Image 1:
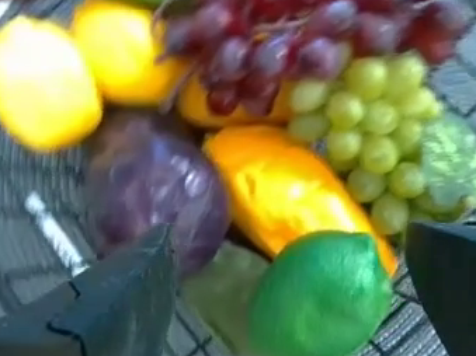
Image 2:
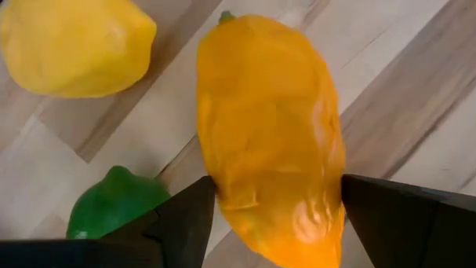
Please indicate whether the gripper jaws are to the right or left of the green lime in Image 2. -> right
